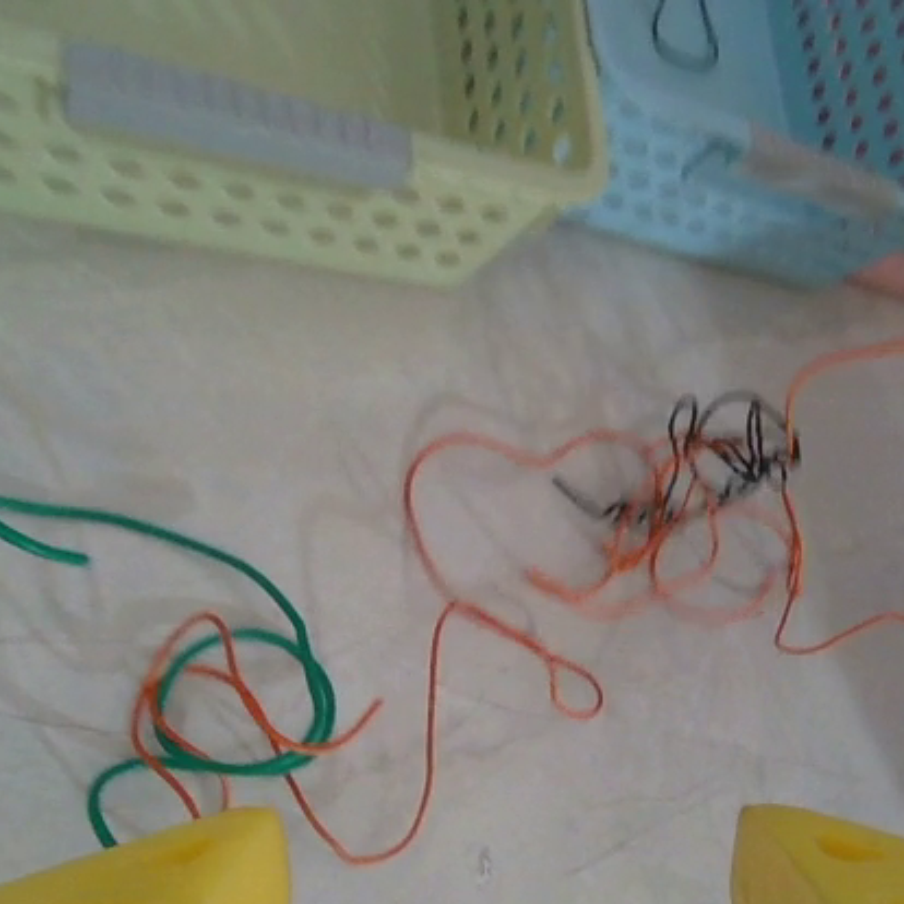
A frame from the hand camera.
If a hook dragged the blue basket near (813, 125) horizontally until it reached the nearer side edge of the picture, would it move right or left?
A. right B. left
A

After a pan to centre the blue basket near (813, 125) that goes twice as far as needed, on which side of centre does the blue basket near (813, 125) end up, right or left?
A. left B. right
A

